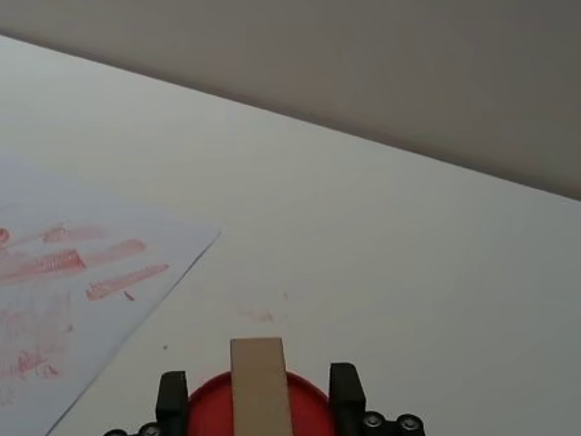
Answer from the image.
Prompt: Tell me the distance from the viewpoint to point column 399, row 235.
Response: approx. 0.299 meters

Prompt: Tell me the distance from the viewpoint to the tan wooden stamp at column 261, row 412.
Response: approx. 0.150 meters

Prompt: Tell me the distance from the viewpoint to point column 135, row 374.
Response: approx. 0.211 meters

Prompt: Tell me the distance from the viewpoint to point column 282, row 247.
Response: approx. 0.284 meters

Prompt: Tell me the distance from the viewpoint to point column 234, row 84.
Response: approx. 0.406 meters

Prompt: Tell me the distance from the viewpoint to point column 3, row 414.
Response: approx. 0.188 meters

